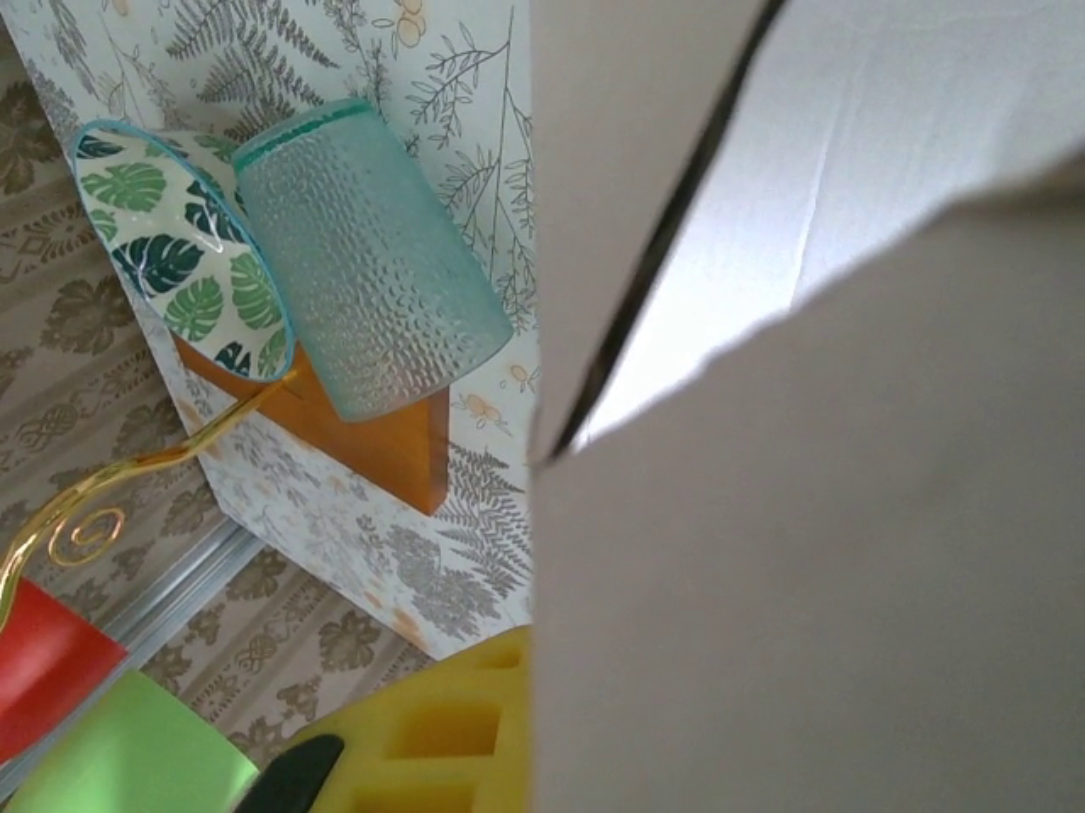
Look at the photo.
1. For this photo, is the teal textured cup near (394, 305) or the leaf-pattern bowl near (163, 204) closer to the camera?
The teal textured cup.
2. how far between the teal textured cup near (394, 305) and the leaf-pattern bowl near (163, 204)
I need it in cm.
Just about 17.1 cm.
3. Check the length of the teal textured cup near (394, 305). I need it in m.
close to 0.099 m
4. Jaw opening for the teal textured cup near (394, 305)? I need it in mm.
It measures about 64 mm.
